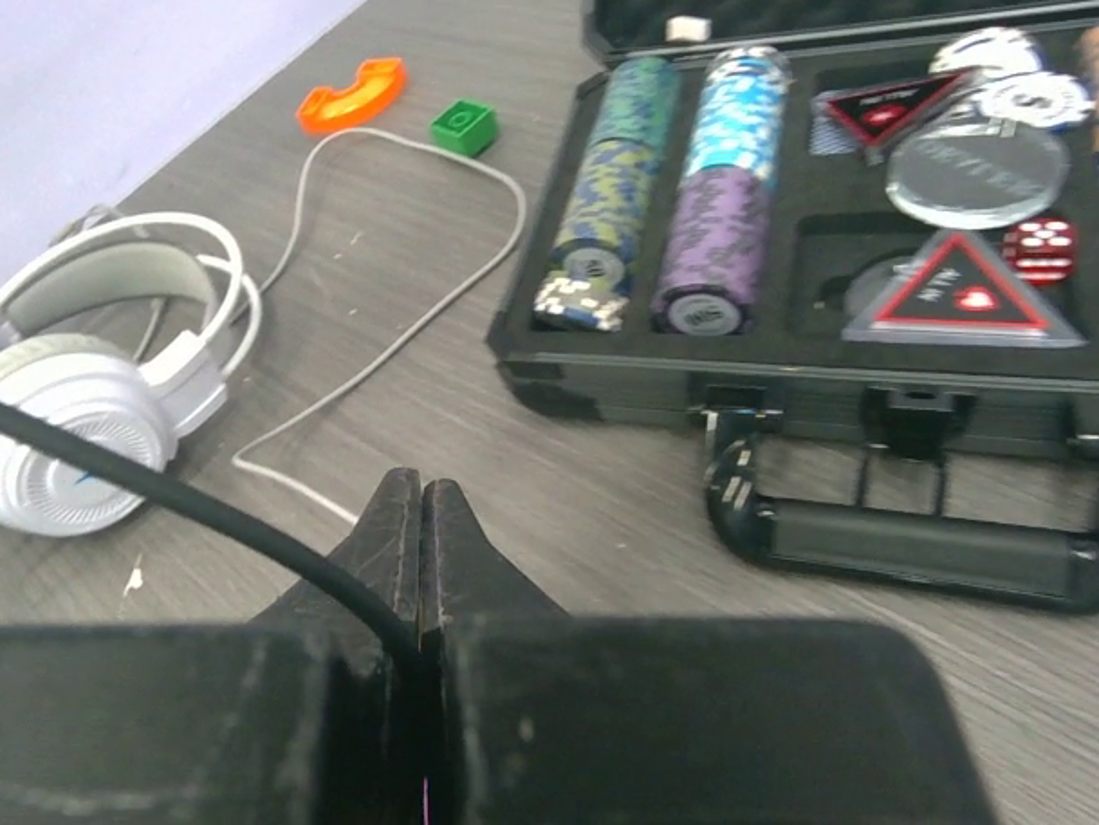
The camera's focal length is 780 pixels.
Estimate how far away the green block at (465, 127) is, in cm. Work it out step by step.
Physical span ≈ 4.2 cm
Edge pixels: (437, 118), (496, 137)
Apparent span = √((496 − 437)² + (137 − 118)²) = 62 px
Depth = focal length × physical span / apparent span = 780 × 4.2 / 62 = 52.8 cm
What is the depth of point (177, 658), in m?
0.033
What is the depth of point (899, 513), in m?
0.270
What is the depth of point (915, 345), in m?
0.277
